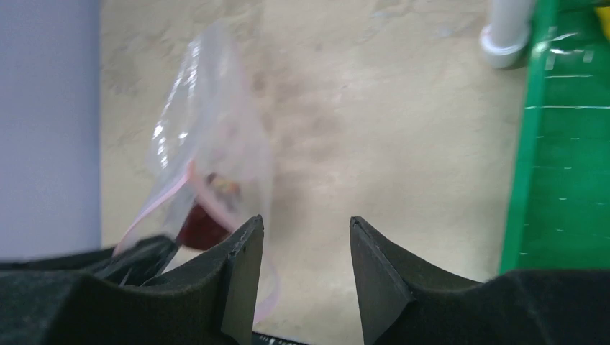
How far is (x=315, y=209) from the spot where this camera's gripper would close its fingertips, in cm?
23.8

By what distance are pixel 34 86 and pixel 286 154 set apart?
1.590 ft

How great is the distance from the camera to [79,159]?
0.59m

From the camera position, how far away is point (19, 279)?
1.37 inches

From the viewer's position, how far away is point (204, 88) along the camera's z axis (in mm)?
472

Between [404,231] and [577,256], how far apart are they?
5.79 inches

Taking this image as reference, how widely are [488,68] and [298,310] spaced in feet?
1.13

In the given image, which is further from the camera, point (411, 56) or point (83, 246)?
point (83, 246)

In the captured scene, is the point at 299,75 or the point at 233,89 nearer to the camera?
the point at 299,75

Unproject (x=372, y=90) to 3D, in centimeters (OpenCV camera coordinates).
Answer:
(7.0, -9.8, 35.3)

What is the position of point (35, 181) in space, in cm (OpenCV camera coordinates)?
(-47.4, 0.8, 53.2)

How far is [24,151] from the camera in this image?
52.1 centimetres

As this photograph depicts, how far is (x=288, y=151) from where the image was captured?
1.327 ft

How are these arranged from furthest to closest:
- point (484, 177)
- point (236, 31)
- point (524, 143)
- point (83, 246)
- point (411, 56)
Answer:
point (83, 246) > point (236, 31) > point (411, 56) > point (484, 177) > point (524, 143)

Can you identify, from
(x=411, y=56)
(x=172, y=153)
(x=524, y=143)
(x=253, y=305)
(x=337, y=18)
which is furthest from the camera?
(x=172, y=153)

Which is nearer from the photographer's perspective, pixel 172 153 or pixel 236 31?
pixel 236 31

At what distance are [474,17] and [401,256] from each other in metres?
0.31

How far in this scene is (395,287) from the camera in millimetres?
73

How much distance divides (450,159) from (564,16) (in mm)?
153

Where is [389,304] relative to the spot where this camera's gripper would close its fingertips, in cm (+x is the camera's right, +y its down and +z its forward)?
(2.2, 0.6, -7.0)

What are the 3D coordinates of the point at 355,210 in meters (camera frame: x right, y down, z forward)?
(0.052, 0.039, 0.362)

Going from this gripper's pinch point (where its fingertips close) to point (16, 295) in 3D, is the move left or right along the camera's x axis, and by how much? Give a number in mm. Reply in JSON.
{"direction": "left", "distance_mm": 29}

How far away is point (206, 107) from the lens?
47.0 cm

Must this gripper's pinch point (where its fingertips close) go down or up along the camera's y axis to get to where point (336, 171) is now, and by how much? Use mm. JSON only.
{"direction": "up", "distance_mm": 33}

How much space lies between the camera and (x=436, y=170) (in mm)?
321

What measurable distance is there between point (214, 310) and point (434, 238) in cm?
29.2

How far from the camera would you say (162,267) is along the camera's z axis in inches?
8.51
